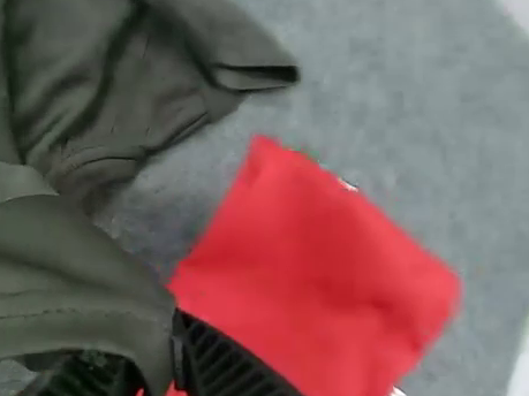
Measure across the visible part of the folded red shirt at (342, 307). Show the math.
Real size ~ 14.5 cm
Opposite edges: (219, 210), (415, 364)
Size in pixels = sqrt((415 - 219)**2 + (364 - 210)**2) = 249 px
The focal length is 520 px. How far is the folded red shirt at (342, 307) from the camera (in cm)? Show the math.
Distance = focal length * real size / size in pixels = 520 * 14.5 / 249 = 30.3 cm
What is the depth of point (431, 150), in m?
0.432
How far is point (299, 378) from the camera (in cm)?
29.6
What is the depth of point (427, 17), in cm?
42.0
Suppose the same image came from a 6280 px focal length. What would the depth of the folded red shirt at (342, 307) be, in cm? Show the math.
Distance = focal length * real size / size in pixels = 6280 * 14.5 / 249 = 365.7 cm
